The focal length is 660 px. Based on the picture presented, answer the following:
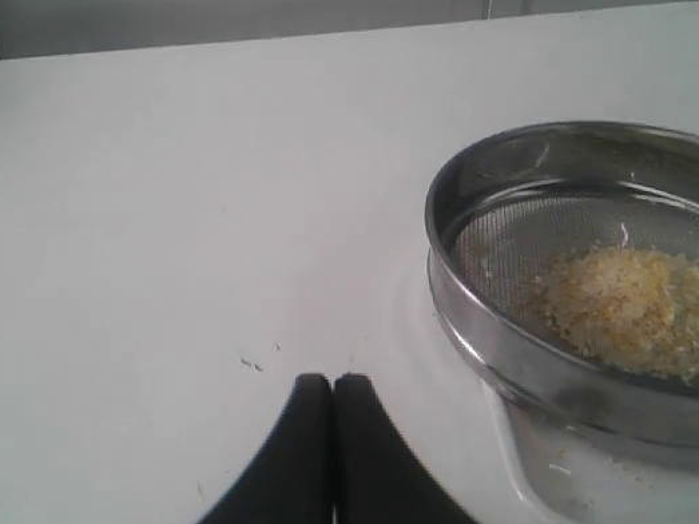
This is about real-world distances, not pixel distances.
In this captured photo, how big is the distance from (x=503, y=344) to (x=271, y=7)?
2.811 ft

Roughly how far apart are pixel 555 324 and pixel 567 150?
0.407 ft

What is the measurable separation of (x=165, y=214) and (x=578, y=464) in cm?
29.6

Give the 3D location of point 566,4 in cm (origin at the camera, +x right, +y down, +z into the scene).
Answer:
(33.2, -39.6, 102.4)

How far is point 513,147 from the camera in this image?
0.386m

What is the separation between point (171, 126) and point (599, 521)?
0.430 meters

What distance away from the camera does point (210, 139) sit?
1.714 ft

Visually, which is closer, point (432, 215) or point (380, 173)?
point (432, 215)

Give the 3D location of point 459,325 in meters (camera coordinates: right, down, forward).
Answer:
(0.050, 0.029, 0.305)

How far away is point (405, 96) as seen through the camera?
56.8 centimetres

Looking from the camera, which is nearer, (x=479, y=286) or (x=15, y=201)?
(x=479, y=286)

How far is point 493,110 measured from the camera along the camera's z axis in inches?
21.26

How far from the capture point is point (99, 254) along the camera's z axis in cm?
40.8

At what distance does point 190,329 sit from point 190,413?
0.188 ft

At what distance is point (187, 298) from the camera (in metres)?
0.372

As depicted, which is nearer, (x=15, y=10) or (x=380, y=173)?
(x=380, y=173)

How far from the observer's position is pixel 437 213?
0.341 meters

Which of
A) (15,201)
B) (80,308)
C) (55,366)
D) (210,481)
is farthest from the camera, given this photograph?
(15,201)

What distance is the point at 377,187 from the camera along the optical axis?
1.497 ft

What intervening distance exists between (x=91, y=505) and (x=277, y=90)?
41.2cm

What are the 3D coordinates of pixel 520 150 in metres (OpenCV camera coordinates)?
(0.100, -0.066, 0.390)

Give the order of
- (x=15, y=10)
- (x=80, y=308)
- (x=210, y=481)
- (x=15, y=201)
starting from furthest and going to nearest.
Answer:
(x=15, y=10) → (x=15, y=201) → (x=80, y=308) → (x=210, y=481)

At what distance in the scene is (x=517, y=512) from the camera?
0.266 m
